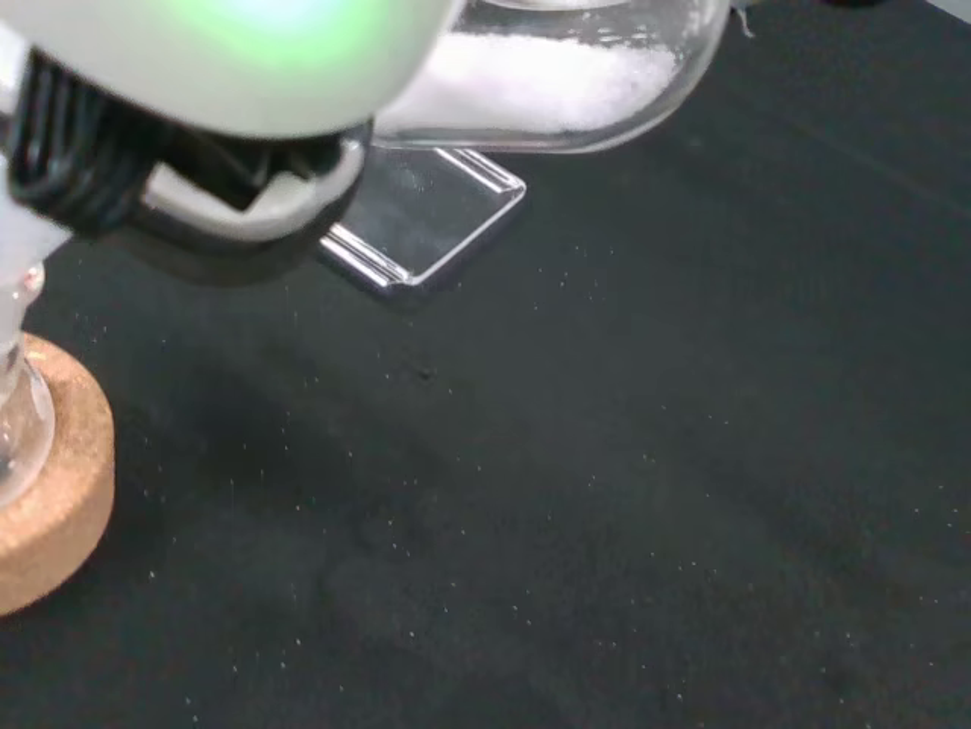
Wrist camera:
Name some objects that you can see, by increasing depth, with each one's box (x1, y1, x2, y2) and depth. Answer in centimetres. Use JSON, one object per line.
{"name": "clear glass vessel", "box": [0, 266, 55, 507], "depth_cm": 22.7}
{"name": "glass flask", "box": [0, 156, 70, 509], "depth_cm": 22.7}
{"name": "clear plastic tray", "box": [322, 147, 526, 296], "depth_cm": 37.7}

